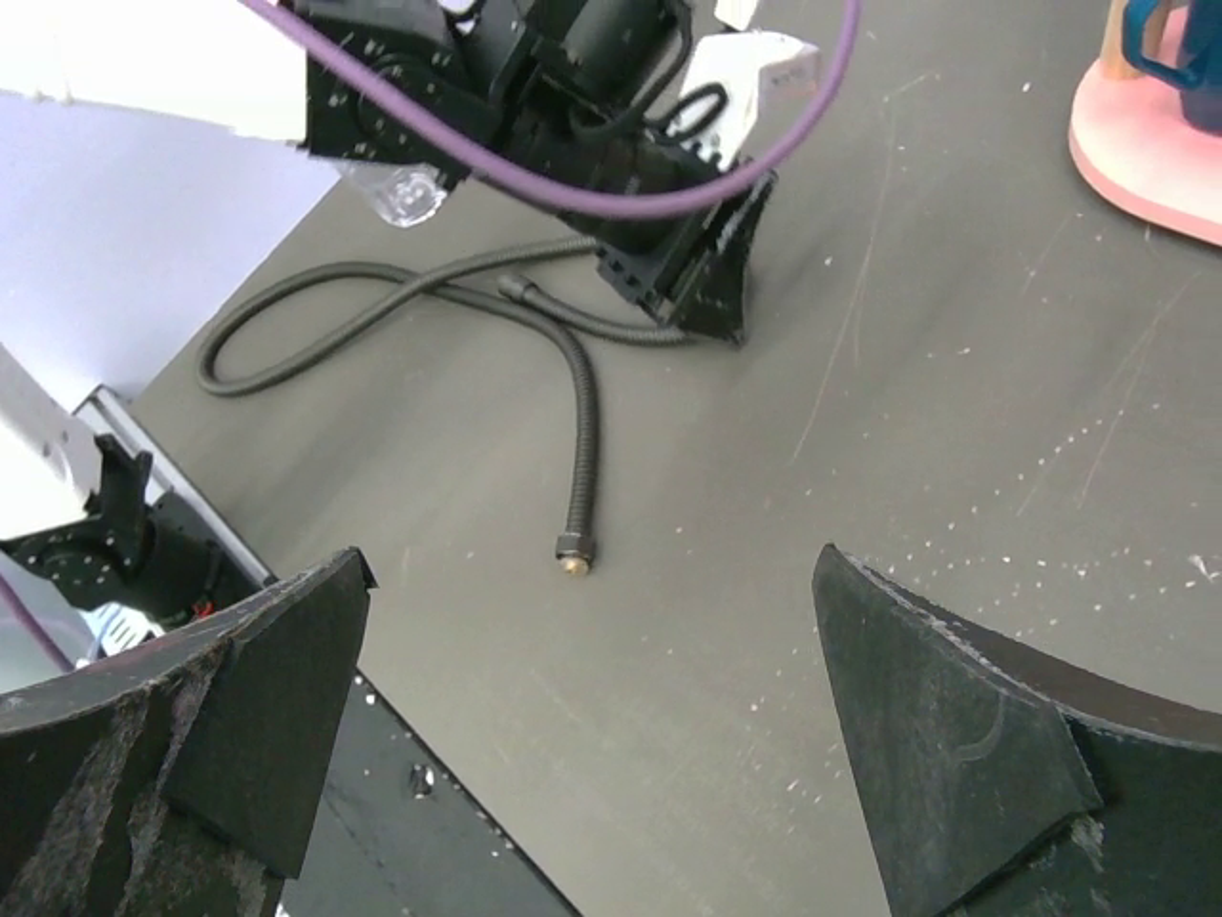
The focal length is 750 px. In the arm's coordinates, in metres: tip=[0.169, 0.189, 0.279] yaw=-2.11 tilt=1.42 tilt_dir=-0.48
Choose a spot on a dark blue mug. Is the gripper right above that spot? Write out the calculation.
Dark blue mug: at (1194, 75)
Where the gripper would land: (783, 771)
Gap right in the image ≈ 0.258 m
Gap up in the image ≈ 0.309 m
Image right, in the arm's axes = (cos(yaw), sin(yaw)) = (cos(-2.11), sin(-2.11)) = (-0.513, -0.858)
Image up, in the arm's axes = (-sin(yaw), cos(yaw)) = (0.858, -0.513)
Move = gap right · image right + gap up · image up = 0.258 · (-0.513, -0.858) + 0.309 · (0.858, -0.513) = (0.133, -0.380) m
New position = tip + move = (0.169, 0.189) + (0.133, -0.380) = (0.302, -0.191) m
Length of the move = √(0.133² + (-0.380)²) = 0.403 m
Lined up (within 0.02 m)? 0.403 ≥ 0.02, so no
